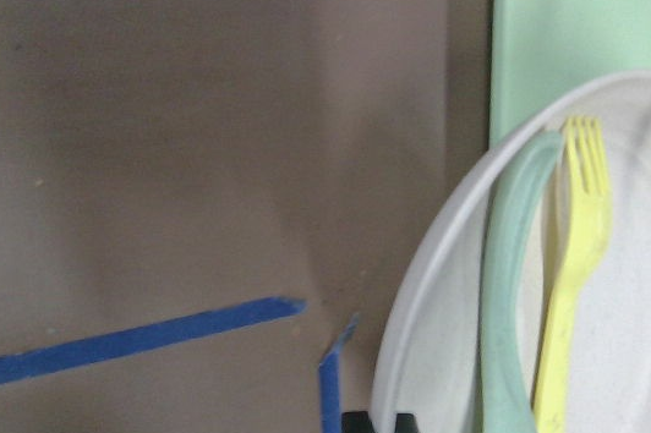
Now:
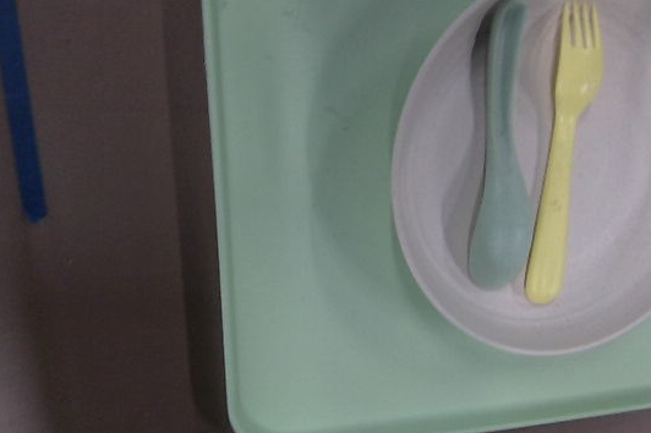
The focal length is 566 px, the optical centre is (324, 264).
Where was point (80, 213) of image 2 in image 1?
out of view
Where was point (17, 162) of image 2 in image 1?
out of view
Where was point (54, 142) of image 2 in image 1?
out of view
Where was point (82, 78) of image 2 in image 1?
out of view
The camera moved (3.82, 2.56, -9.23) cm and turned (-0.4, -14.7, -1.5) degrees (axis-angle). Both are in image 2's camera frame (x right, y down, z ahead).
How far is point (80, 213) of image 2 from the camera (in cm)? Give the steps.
In image 1: out of view, so can't triangulate
Depth ~ 28.6 cm
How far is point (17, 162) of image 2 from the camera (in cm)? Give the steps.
In image 1: out of view, so can't triangulate
Depth ~ 27.5 cm
